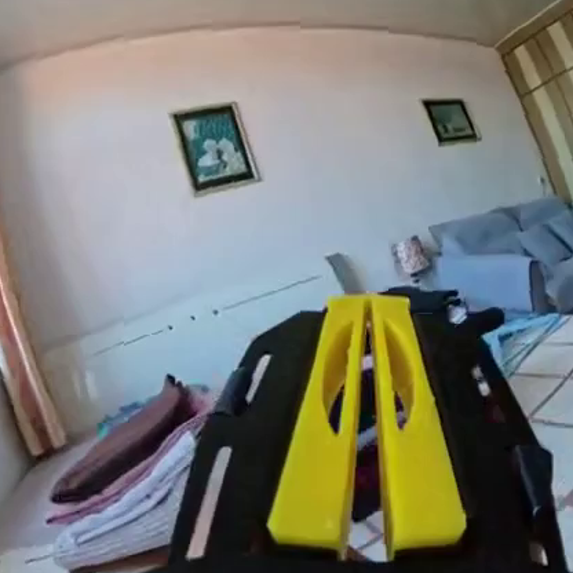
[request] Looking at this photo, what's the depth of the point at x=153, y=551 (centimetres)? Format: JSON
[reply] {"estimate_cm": 50}
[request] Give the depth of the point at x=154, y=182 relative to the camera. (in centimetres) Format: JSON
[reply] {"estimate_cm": 278}
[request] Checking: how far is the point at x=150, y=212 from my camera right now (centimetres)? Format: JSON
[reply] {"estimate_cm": 274}
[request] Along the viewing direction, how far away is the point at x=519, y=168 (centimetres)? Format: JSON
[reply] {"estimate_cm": 402}
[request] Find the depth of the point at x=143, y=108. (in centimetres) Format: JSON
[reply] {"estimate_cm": 282}
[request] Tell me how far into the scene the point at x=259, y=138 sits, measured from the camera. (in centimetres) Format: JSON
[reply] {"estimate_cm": 308}
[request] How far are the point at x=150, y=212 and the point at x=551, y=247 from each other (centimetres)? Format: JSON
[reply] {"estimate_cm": 358}
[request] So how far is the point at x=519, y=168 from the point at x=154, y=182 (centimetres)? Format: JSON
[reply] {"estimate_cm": 405}
